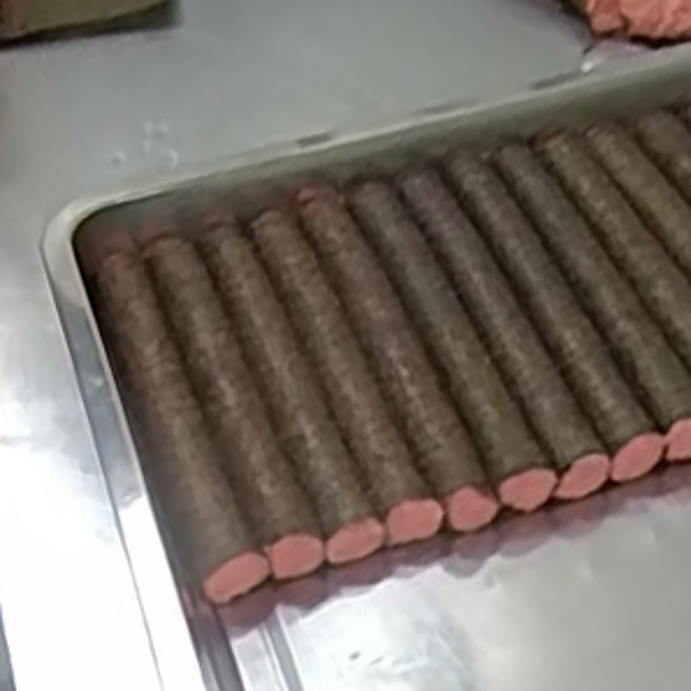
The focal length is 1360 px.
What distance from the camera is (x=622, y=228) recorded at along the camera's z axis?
2.104ft

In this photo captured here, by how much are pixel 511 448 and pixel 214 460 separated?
4.71 inches

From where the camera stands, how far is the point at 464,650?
0.520 metres

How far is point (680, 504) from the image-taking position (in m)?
0.577

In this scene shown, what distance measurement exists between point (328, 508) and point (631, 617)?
0.121 meters

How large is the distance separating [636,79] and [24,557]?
39.5 centimetres

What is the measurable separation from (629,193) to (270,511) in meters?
0.252

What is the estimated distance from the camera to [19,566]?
550mm

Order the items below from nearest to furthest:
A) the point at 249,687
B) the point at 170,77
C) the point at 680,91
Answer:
the point at 249,687, the point at 680,91, the point at 170,77

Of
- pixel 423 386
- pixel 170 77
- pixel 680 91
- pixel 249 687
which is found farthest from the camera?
pixel 170 77

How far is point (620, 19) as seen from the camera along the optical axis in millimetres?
789

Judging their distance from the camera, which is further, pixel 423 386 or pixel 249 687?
pixel 423 386

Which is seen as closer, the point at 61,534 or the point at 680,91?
the point at 61,534

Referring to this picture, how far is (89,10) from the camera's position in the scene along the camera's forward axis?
0.839m

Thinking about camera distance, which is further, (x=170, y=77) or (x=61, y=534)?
(x=170, y=77)

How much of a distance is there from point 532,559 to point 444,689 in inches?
3.09

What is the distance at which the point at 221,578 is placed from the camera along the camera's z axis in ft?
1.717

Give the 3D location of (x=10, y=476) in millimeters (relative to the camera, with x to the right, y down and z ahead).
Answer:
(-147, 58, 589)

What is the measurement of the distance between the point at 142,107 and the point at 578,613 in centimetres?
46.3

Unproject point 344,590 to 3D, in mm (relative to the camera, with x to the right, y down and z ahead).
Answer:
(-1, 97, 549)

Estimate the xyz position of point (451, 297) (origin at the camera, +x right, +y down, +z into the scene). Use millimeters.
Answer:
(47, -21, 611)

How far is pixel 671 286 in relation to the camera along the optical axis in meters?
0.614

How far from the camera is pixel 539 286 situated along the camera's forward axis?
0.615 metres
